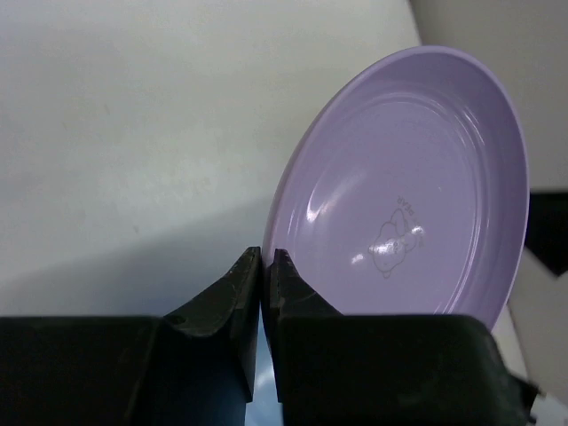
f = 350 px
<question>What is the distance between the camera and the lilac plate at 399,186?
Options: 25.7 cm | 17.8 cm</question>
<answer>17.8 cm</answer>
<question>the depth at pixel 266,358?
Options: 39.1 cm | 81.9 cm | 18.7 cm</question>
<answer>39.1 cm</answer>
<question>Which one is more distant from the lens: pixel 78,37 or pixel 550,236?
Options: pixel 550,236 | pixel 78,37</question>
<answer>pixel 78,37</answer>
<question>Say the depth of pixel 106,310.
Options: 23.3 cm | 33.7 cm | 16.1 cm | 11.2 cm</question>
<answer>33.7 cm</answer>
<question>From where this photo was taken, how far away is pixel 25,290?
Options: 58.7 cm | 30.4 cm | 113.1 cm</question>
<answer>30.4 cm</answer>
